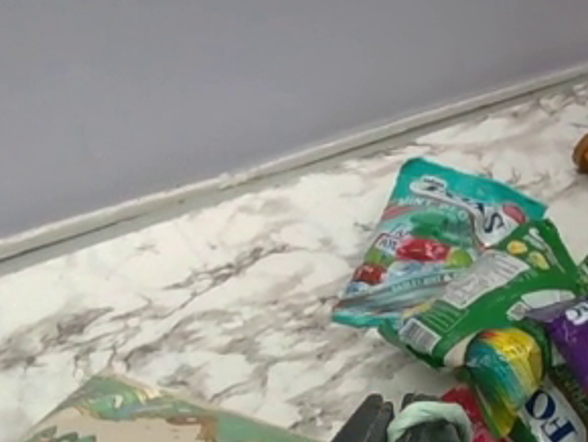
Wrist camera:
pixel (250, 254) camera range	25 inches
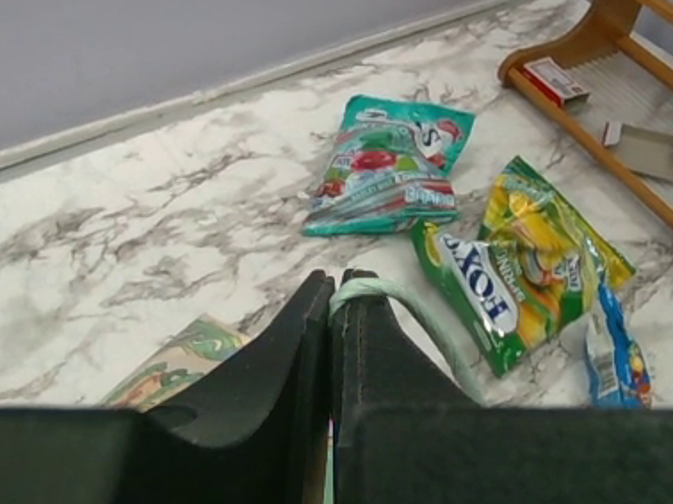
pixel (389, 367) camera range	4 inches
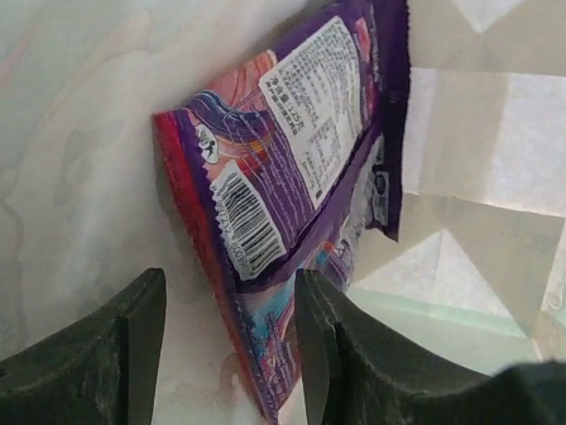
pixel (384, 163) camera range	9 inches
